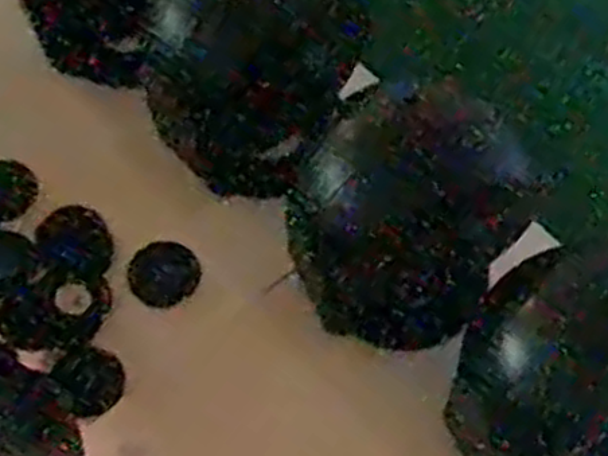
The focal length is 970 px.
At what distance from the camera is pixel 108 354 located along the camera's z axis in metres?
0.522

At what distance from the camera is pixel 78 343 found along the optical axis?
0.524 meters

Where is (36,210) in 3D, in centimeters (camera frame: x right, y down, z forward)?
(-14.9, -0.9, 56.7)

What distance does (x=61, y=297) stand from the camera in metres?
0.529

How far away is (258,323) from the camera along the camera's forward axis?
1.761 feet

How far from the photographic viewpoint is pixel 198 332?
529 mm

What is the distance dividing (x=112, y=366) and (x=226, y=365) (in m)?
0.059

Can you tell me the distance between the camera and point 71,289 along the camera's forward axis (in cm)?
53.2

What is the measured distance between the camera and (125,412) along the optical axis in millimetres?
506

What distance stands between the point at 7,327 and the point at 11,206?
8.0 centimetres

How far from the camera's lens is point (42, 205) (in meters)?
0.568

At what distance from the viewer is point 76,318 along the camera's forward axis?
528mm

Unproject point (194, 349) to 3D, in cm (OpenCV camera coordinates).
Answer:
(-5.8, 6.5, 52.4)

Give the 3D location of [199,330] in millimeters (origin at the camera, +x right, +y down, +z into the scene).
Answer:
(-56, 55, 529)
